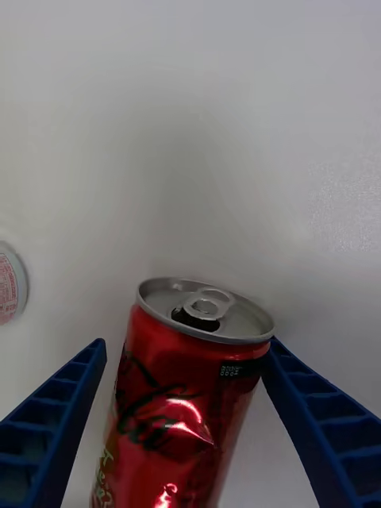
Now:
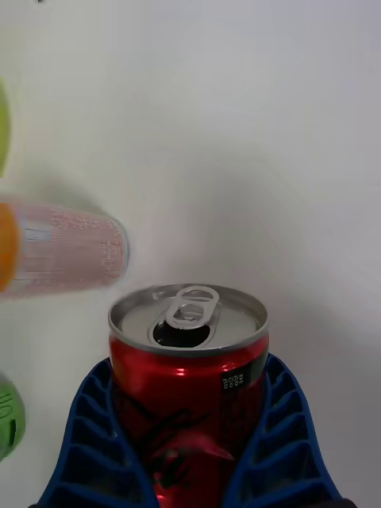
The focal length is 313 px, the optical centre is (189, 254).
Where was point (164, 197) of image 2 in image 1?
[45, 194]
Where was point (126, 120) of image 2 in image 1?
out of view
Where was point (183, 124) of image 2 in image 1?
[40, 95]
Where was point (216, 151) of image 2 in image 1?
[87, 119]
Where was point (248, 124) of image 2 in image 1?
[115, 74]
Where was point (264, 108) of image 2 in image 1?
[129, 48]
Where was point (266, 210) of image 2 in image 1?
[166, 179]
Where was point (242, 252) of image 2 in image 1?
[152, 238]
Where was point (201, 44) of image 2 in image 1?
out of view
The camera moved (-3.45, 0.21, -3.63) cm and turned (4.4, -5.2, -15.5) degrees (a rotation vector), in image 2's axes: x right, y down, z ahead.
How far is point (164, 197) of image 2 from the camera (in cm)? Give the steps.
Match in image 1: (45, 194)
Lens distortion: small
Corrected for the turn = (45, 194) rotated by (-4.4, 5.2, 15.5) degrees = (97, 189)
Disparity in x = 97 − 164 = -67 px
Pixels from centre = 97 − 189 = -92 px
Depth = (focal length × move right − pixels from centre × move ahead) / disparity = (313 × (-3.45) − (-92) × (-3.63)) / (-67) = (-1079.85 − 333.96) / (-67) = -1413.81 / (-67) = 21.1 cm
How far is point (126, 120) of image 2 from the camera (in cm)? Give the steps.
Match in image 1: out of view, so can't triangulate
Depth ≈ 22.0 cm
